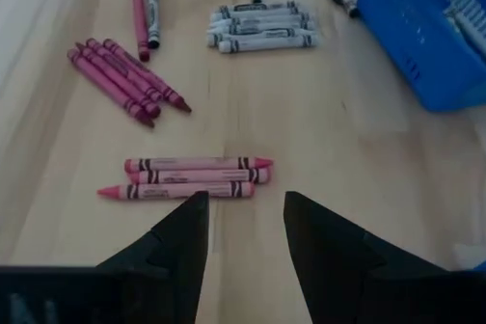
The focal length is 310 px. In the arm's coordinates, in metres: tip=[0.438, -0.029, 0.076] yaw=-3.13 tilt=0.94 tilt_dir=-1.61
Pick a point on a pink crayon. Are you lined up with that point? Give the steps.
Pink crayon: pixel (175, 98)
Going straight down, the gripper lands at: (232, 263)
Offset right in the image ≈ -0.039 m
Offset up in the image ≈ 0.106 m
Image right, in the arm's axes = (cos(yaw), sin(yaw)) = (cos(-3.13), sin(-3.13)) = (-1.000, -0.012)
Image up, in the arm's axes = (-sin(yaw), cos(yaw)) = (0.012, -1.000)
Move = offset right × image right + offset up × image up = -0.039 × (-1.000, -0.012) + 0.106 × (0.012, -1.000) = (0.040, -0.106) m
Target = tip + move = (0.438, -0.029) + (0.040, -0.106) = (0.478, -0.135) m
Length of the move = √(0.040² + (-0.106)²) = 0.113 m
Lined up (within 0.02 m)? 0.113 ≥ 0.02, so no
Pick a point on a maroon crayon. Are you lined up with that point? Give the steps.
Maroon crayon: pixel (119, 79)
Going straight down, the gripper lands at: (232, 263)
Offset right in the image ≈ -0.079 m
Offset up in the image ≈ 0.122 m
Image right, in the arm's axes = (cos(yaw), sin(yaw)) = (cos(-3.13), sin(-3.13)) = (-1.000, -0.012)
Image up, in the arm's axes = (-sin(yaw), cos(yaw)) = (0.012, -1.000)
Move = offset right × image right + offset up × image up = -0.079 × (-1.000, -0.012) + 0.122 × (0.012, -1.000) = (0.080, -0.121) m
Target = tip + move = (0.438, -0.029) + (0.080, -0.121) = (0.518, -0.150) m
Length of the move = √(0.080² + (-0.121)²) = 0.145 m
Lined up (within 0.02 m)? 0.145 ≥ 0.02, so no
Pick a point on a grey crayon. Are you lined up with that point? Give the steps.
Grey crayon: pixel (155, 4)
Going straight down, the gripper lands at: (232, 263)
Offset right in the image ≈ -0.062 m
Offset up in the image ≈ 0.208 m
Image right, in the arm's axes = (cos(yaw), sin(yaw)) = (cos(-3.13), sin(-3.13)) = (-1.000, -0.012)
Image up, in the arm's axes = (-sin(yaw), cos(yaw)) = (0.012, -1.000)
Move = offset right × image right + offset up × image up = -0.062 × (-1.000, -0.012) + 0.208 × (0.012, -1.000) = (0.064, -0.207) m
Target = tip + move = (0.438, -0.029) + (0.064, -0.207) = (0.502, -0.236) m
Length of the move = √(0.064² + (-0.207)²) = 0.217 m
Lined up (within 0.02 m)? 0.217 ≥ 0.02, so no
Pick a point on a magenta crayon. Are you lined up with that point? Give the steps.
Magenta crayon: pixel (82, 64)
Going straight down, the gripper lands at: (232, 263)
Offset right in the image ≈ -0.107 m
Offset up in the image ≈ 0.136 m
Image right, in the arm's axes = (cos(yaw), sin(yaw)) = (cos(-3.13), sin(-3.13)) = (-1.000, -0.012)
Image up, in the arm's axes = (-sin(yaw), cos(yaw)) = (0.012, -1.000)
Move = offset right × image right + offset up × image up = -0.107 × (-1.000, -0.012) + 0.136 × (0.012, -1.000) = (0.109, -0.135) m
Target = tip + move = (0.438, -0.029) + (0.109, -0.135) = (0.547, -0.164) m
Length of the move = √(0.109² + (-0.135)²) = 0.174 m
Lined up (within 0.02 m)? 0.174 ≥ 0.02, so no
